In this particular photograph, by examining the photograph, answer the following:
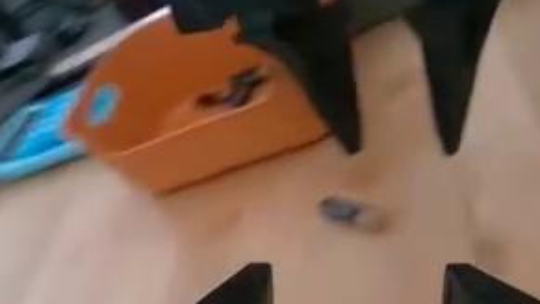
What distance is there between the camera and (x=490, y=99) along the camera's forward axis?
0.34 metres

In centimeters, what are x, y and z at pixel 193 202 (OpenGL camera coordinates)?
(-5.3, -3.7, -43.0)

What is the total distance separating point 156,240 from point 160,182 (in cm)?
4.2

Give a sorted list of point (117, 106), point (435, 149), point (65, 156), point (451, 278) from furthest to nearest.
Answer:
1. point (65, 156)
2. point (117, 106)
3. point (435, 149)
4. point (451, 278)

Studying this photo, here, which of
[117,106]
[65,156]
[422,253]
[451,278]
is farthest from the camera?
[65,156]

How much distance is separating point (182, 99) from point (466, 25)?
346 millimetres

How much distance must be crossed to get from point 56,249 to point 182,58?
0.19 m

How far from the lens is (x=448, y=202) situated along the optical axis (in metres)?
0.30

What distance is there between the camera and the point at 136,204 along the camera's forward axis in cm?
47.1

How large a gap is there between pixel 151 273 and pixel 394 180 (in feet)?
0.56

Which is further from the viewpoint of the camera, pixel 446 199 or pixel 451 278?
pixel 446 199

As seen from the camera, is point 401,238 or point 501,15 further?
point 501,15

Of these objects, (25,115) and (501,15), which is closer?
(501,15)

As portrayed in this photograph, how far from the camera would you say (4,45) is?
4123mm

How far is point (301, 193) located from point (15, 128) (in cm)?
43.3

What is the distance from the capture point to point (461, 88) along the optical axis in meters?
0.24

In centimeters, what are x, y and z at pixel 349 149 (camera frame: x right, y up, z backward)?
(3.9, 0.1, -29.2)

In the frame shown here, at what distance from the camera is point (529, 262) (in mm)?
251

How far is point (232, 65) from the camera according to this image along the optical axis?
0.52 m

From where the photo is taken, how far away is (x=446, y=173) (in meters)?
0.32

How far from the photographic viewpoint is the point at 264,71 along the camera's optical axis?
19.69 inches

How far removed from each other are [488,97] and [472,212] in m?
0.09

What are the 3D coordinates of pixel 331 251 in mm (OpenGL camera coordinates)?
(33, -54, -321)
